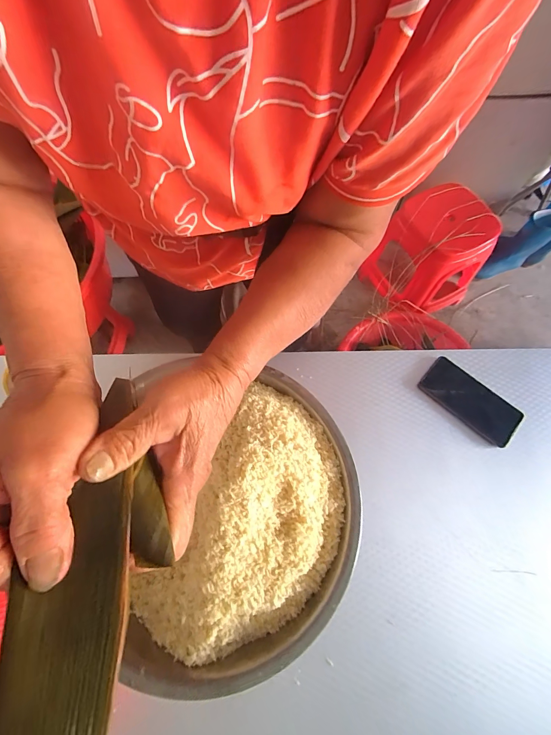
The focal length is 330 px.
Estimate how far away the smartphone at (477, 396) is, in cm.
58.5
